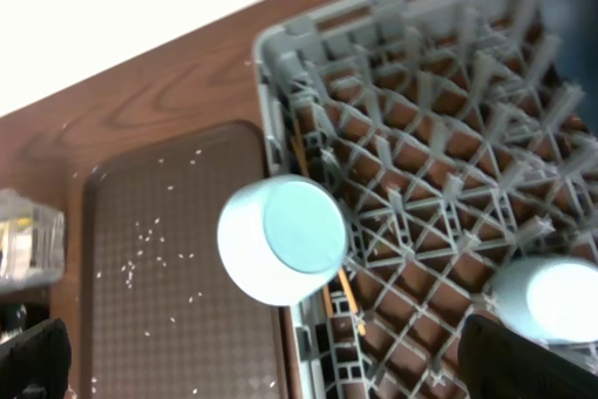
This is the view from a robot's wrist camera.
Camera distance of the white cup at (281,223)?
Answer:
Roughly 311mm from the viewpoint.
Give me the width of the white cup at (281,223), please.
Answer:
I'd put it at 111mm.
